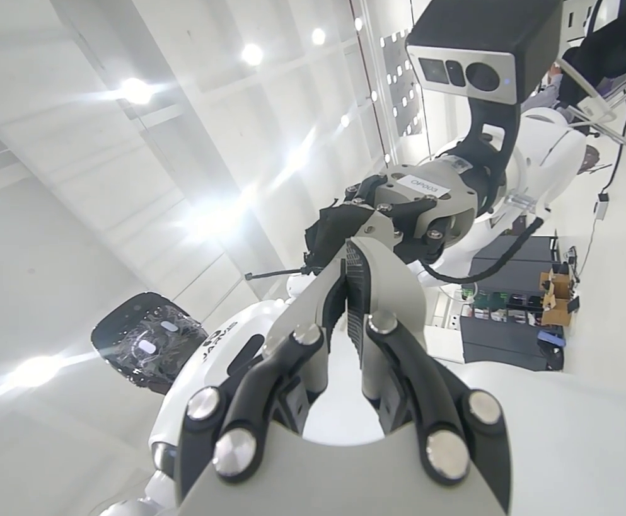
[request] Is the point at [22, 29] further back in the scene than the point at [225, 9]?
A) No
B) Yes
[reply] A)
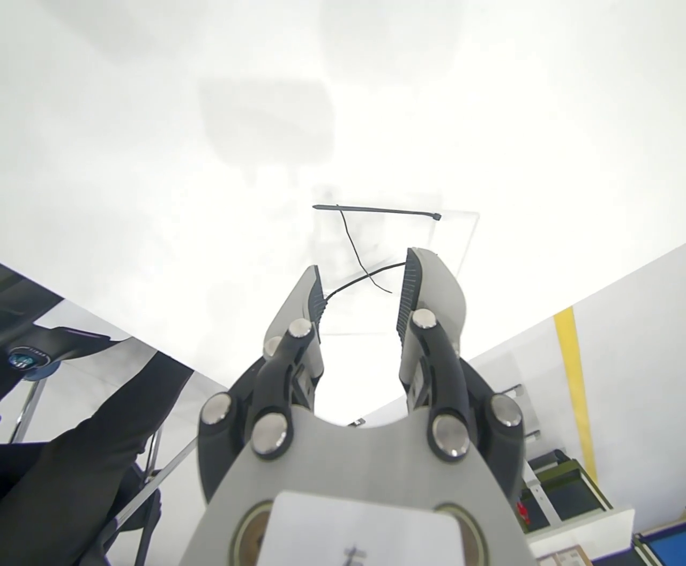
[request] Is the point at [165, 237] further back in the scene than the point at [94, 399]?
A) Yes
B) No
[reply] B)
